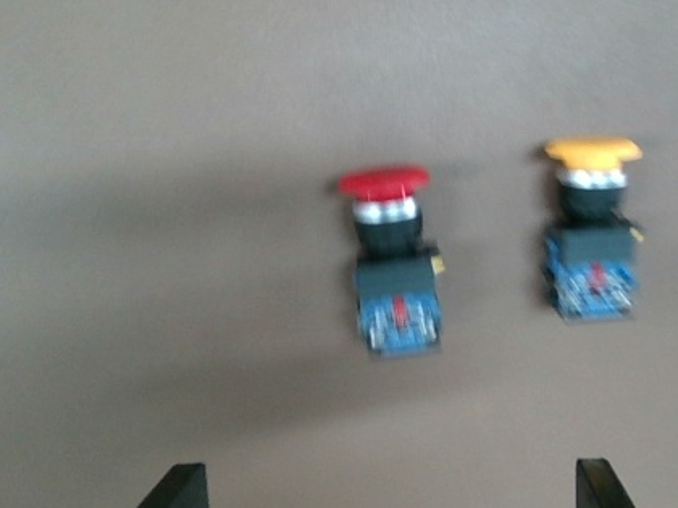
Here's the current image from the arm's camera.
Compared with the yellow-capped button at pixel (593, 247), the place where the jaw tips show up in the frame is lower.
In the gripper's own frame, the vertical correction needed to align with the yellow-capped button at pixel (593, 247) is 5 centimetres up.
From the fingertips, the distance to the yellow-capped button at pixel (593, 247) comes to 14 centimetres.
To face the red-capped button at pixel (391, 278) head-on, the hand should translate 1 centimetre to the left and 3 centimetres up.
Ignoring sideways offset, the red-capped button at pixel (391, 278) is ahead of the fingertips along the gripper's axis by 10 centimetres.
